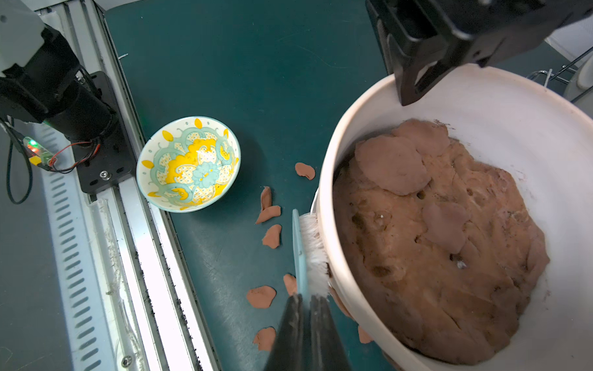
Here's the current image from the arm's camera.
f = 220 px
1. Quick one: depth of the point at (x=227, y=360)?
roughly 10.1 in
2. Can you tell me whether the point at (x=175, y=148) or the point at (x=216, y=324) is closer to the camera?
the point at (x=216, y=324)
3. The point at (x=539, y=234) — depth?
roughly 7.6 in
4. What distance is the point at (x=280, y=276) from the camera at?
roughly 11.3 in
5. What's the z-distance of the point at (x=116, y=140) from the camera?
roughly 13.7 in
